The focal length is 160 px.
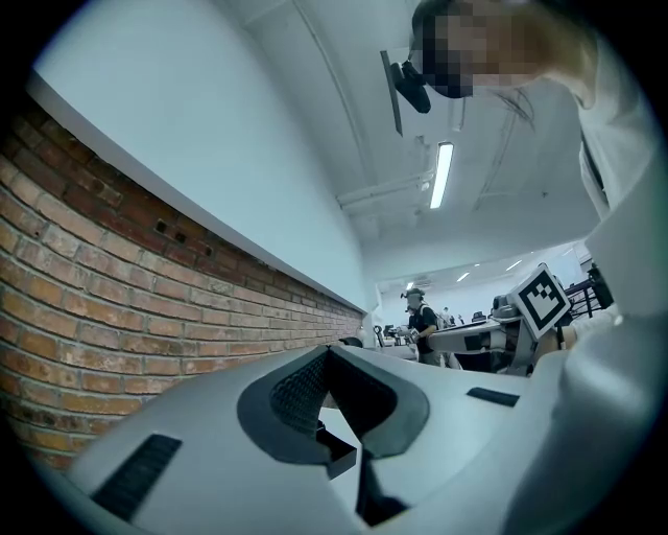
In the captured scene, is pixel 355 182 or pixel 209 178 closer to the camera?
pixel 209 178

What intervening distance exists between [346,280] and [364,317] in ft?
5.43

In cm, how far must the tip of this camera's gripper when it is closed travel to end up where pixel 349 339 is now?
130.5

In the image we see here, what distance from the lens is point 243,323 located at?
0.62 m

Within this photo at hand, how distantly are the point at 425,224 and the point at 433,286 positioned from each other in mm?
1996

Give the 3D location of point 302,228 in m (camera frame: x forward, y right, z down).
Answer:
(1.015, -0.209, -0.264)

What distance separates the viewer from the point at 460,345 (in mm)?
157

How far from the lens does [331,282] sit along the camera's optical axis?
1.38 m

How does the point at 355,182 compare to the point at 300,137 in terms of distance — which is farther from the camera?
the point at 355,182

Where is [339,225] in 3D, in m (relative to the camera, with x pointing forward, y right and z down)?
(2.060, 0.081, -0.575)

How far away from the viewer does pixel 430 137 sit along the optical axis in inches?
49.71

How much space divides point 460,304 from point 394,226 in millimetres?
3100

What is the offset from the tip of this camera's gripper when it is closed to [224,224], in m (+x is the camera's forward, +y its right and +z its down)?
(0.356, -0.379, -0.204)

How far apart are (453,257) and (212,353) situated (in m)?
4.03

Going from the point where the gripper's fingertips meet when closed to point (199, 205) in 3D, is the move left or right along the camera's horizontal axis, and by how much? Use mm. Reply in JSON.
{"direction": "left", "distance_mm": 412}

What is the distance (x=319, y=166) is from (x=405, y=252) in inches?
103.90

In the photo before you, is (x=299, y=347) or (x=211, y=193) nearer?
(x=211, y=193)

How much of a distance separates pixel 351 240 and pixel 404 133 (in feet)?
5.68

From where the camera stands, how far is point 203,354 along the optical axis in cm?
41.1

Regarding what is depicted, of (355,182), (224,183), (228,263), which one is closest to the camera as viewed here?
(224,183)

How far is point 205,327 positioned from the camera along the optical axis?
0.45m

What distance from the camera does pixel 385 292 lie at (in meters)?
4.77

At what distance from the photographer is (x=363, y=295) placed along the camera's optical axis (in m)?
2.96

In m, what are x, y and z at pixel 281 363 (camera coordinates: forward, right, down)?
(0.081, -0.031, 0.056)

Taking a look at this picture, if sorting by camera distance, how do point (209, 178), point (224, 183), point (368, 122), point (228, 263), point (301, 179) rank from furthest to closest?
1. point (368, 122)
2. point (301, 179)
3. point (228, 263)
4. point (224, 183)
5. point (209, 178)

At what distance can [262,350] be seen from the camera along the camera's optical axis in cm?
68.1

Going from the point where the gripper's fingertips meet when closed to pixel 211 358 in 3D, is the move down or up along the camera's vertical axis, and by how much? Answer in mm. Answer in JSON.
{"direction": "down", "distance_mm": 273}
